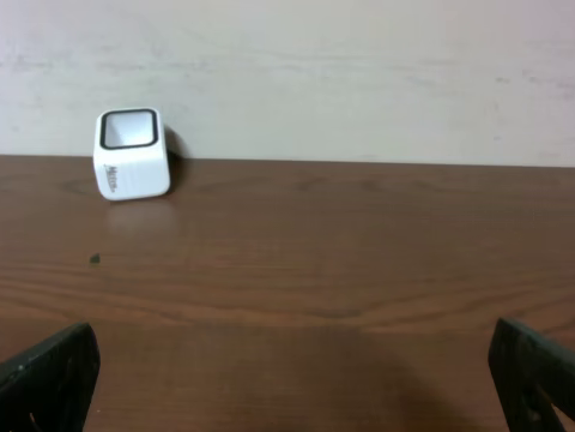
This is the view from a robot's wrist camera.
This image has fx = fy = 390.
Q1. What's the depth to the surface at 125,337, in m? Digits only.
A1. 0.308

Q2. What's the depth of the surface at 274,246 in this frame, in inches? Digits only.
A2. 16.1

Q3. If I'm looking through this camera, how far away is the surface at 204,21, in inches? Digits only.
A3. 20.2

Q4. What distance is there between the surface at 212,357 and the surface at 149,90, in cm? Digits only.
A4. 42.4

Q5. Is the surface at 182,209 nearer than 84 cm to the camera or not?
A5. Yep.

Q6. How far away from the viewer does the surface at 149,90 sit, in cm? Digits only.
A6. 56.5

